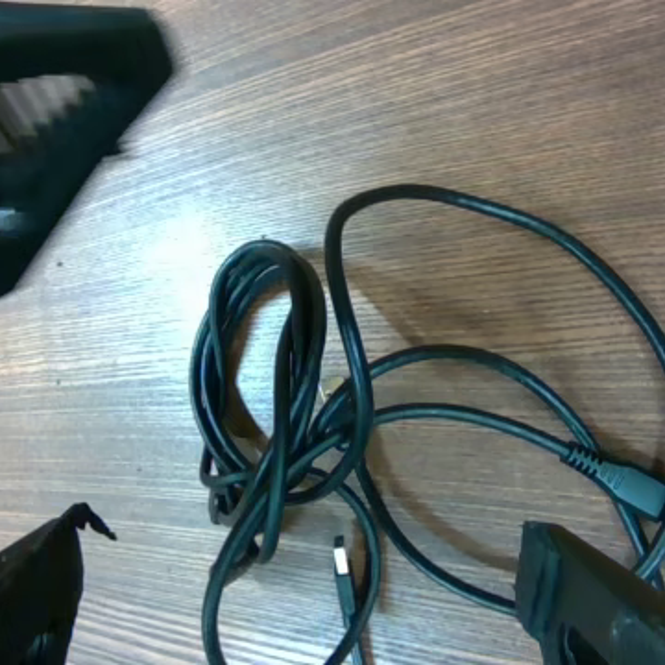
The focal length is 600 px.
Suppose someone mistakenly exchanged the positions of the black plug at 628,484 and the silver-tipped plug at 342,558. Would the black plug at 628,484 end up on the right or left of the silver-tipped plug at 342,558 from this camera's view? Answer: left
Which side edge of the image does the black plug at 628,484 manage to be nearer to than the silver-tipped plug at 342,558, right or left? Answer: right
